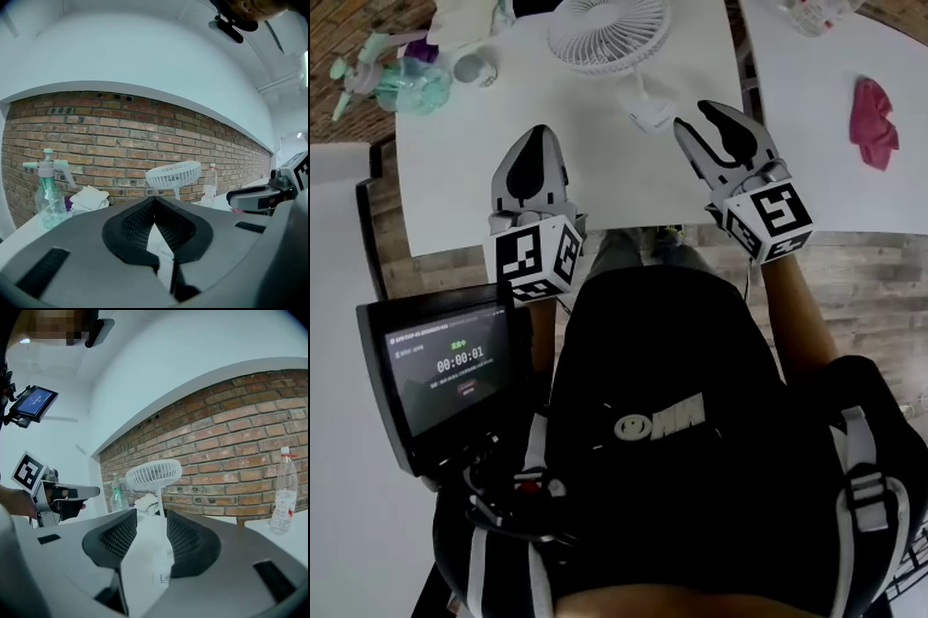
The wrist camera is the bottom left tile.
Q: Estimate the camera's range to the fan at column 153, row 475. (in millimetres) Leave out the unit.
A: 184
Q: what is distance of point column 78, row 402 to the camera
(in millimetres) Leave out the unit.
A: 1260
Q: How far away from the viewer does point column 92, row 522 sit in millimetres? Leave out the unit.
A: 58
